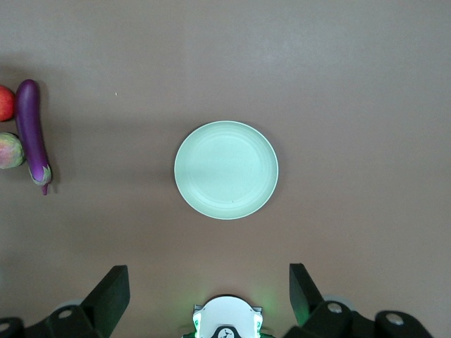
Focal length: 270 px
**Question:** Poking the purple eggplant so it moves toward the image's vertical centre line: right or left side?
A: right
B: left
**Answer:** B: left

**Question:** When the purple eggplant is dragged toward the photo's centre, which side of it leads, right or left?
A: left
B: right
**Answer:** B: right

